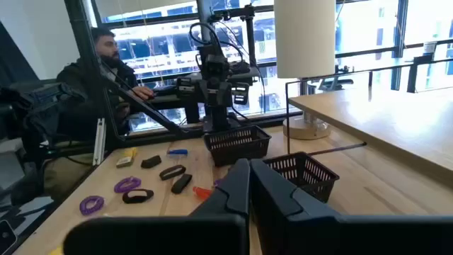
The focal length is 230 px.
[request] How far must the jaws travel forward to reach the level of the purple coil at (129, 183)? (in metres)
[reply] About 0.316 m along the axis.
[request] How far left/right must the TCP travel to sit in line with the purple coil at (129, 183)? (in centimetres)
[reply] About 22.6 cm to the left.
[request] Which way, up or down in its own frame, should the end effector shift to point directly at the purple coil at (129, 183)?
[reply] Move the gripper down.
